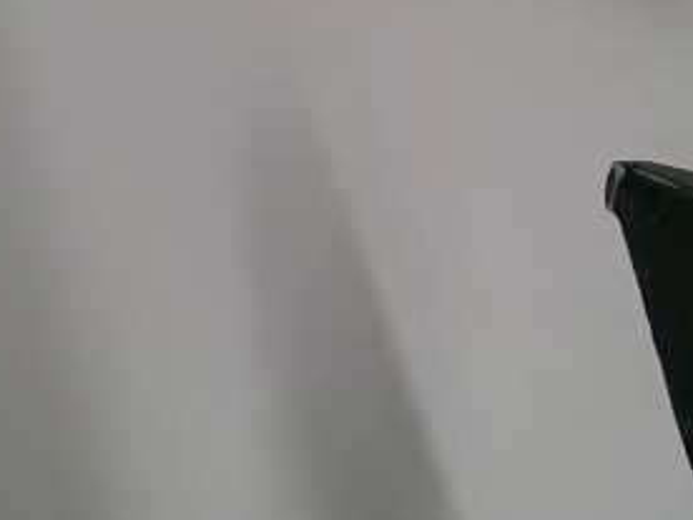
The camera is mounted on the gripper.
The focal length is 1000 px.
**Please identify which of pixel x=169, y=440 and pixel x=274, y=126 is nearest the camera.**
Pixel x=169, y=440.

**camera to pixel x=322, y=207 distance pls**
15.8 centimeters.

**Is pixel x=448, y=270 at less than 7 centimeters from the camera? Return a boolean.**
False

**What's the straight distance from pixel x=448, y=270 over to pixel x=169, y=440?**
4.9 centimeters.

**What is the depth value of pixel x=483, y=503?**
14.1 centimeters.

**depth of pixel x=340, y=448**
14.2 centimeters.

